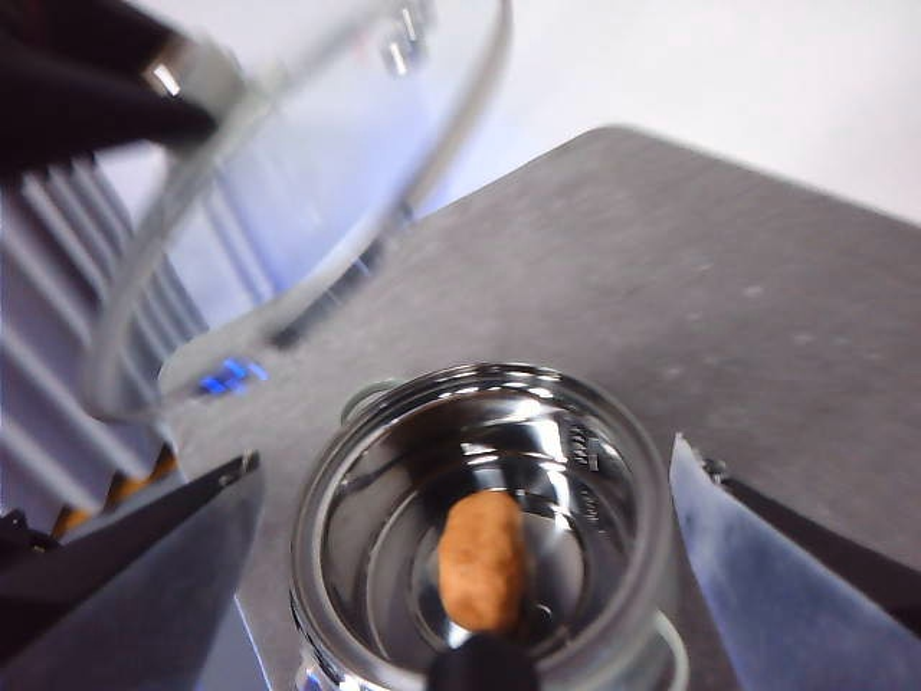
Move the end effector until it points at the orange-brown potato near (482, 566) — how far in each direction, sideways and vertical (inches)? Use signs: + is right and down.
0.3, 8.0
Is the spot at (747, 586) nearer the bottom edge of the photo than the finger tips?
yes
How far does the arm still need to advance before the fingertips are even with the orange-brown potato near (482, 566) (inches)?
8.3
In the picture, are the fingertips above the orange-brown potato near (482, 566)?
yes
